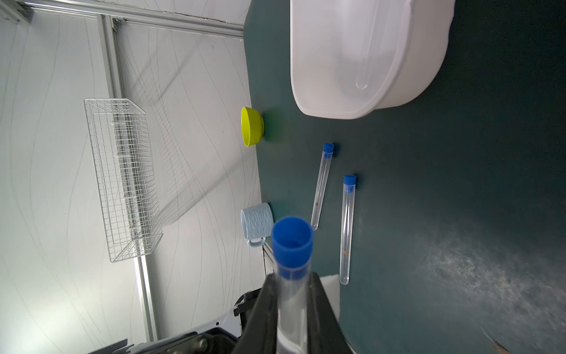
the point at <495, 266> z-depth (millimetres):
144
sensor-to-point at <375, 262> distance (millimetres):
249
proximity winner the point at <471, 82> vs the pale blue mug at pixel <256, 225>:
point at <471, 82>
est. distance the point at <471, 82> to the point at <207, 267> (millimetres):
778
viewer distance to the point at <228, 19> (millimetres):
672
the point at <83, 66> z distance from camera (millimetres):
548
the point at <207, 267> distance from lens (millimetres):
691
